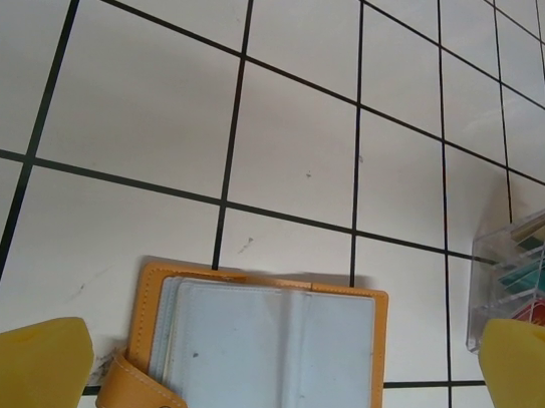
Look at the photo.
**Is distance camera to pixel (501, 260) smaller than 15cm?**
no

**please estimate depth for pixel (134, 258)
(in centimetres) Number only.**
20.3

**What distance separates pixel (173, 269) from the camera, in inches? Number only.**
8.2

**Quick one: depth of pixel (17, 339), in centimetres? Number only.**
8.1

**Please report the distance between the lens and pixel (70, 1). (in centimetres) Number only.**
20.8

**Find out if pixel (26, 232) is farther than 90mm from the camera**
yes

